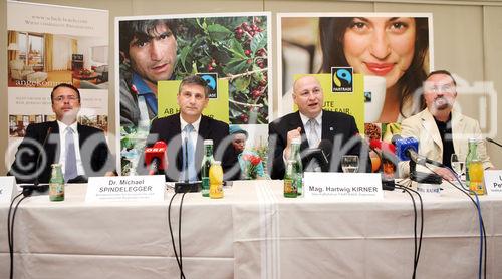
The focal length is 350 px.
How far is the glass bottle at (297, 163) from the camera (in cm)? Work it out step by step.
Opposite edges: (295, 138), (297, 195)
True size across the line of sight ≈ 22.4 cm
Size in pixels = √((297 - 295)² + (195 - 138)²) = 57 px
Depth = focal length × true size / size in pixels = 350 × 22.4 / 57 = 137.5 cm
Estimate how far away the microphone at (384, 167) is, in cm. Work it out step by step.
Opposite edges: (379, 140), (385, 189)
True size across the line of sight ≈ 21.3 cm
Size in pixels = √((385 - 379)² + (189 - 140)²) = 49 px
Depth = focal length × true size / size in pixels = 350 × 21.3 / 49 = 152.1 cm
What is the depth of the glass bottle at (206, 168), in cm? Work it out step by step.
Opposite edges: (209, 139), (204, 196)
True size across the line of sight ≈ 22.5 cm
Size in pixels = √((209 - 204)² + (196 - 139)²) = 57 px
Depth = focal length × true size / size in pixels = 350 × 22.5 / 57 = 138.2 cm
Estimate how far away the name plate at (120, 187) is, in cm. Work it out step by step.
Opposite edges: (86, 189), (165, 188)
True size across the line of sight ≈ 29.3 cm
Size in pixels = √((165 - 86)² + (189 - 188)²) = 79 px
Depth = focal length × true size / size in pixels = 350 × 29.3 / 79 = 129.8 cm
